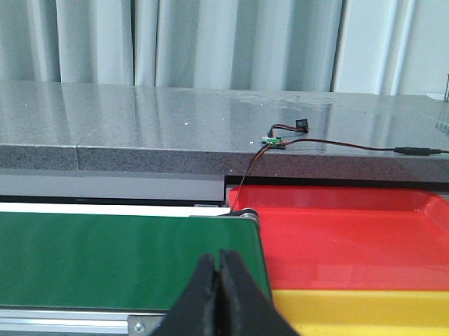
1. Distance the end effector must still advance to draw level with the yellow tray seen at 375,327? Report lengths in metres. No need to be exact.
Roughly 0.20 metres.
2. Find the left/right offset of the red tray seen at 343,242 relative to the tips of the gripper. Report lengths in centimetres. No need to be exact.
I'd say 16 centimetres to the right.
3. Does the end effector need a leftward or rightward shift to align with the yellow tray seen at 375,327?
For the yellow tray seen at 375,327, it's right.
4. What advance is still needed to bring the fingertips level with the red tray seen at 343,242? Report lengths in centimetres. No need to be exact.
That'd be 36 centimetres.
